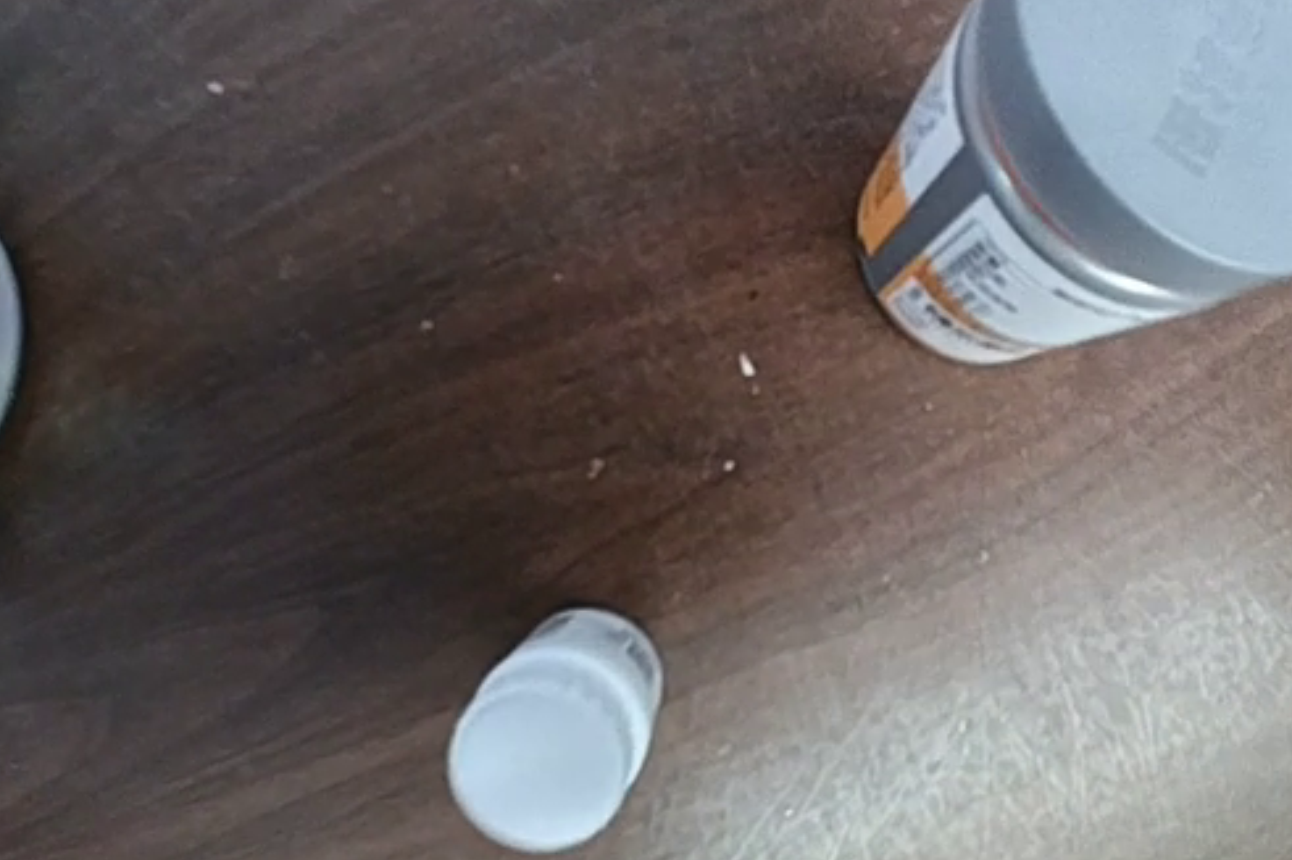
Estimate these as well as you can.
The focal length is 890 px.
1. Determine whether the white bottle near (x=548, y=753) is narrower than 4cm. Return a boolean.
true
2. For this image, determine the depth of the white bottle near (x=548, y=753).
0.137m
